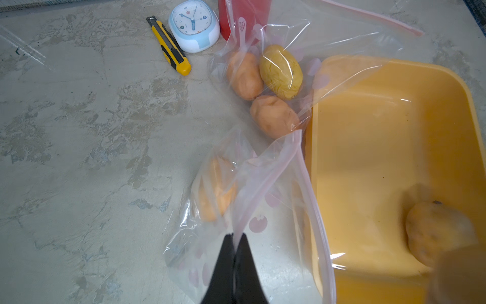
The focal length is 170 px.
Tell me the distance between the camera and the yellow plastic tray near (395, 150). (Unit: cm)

32.2 centimeters.

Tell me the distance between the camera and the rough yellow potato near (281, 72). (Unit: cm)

26.5 centimeters.

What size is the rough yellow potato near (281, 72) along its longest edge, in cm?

8.1 centimeters.

